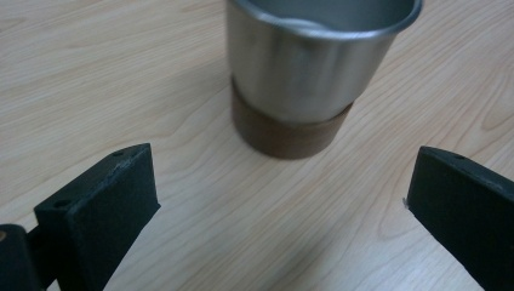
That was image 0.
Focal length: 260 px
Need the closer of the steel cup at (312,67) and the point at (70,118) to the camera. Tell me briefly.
It's the steel cup at (312,67).

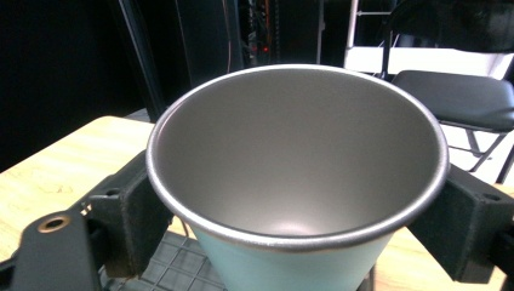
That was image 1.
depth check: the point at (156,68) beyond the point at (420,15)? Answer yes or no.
Yes.

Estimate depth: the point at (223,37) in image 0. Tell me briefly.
Looks like 8.2 inches.

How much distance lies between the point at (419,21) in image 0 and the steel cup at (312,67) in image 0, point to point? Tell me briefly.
My estimate is 8.4 inches.

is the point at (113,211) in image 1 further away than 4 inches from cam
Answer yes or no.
No.

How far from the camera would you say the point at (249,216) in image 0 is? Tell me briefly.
About 5.3 inches from the camera.

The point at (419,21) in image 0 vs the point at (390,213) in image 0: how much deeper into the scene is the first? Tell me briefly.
by 4.0 inches

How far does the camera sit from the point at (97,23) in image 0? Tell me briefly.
Looks like 8.1 inches.

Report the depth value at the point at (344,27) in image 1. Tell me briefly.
60.9 inches, roughly.

